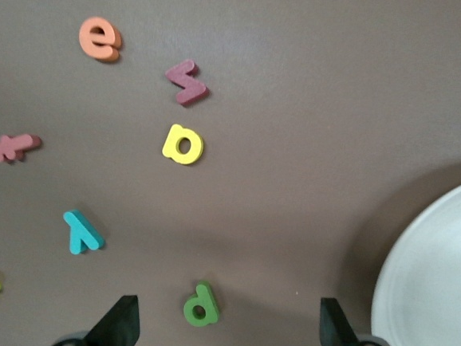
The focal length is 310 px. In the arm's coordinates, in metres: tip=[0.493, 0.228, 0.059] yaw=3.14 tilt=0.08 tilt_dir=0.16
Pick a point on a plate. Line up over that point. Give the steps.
Plate: at (439, 299)
Where the gripper would land: (243, 260)
Offset right in the picture ≈ 0.140 m
Offset up in the picture ≈ -0.025 m
Picture right, in the arm's axes = (cos(yaw), sin(yaw)) = (cos(3.14), sin(3.14)) = (-1.000, 0.002)
Picture up, in the arm's axes = (-sin(yaw), cos(yaw)) = (-0.002, -1.000)
Move = offset right × picture right + offset up × picture up = 0.140 × (-1.000, 0.002) + (-0.025) × (-0.002, -1.000) = (-0.140, 0.025) m
Goal = tip + move = (0.493, 0.228) + (-0.140, 0.025) = (0.353, 0.253) m
Length of the move = √((-0.140)² + 0.025²) = 0.142 m
Lined up already (within 0.02 m)? 0.142 ≥ 0.02, so no
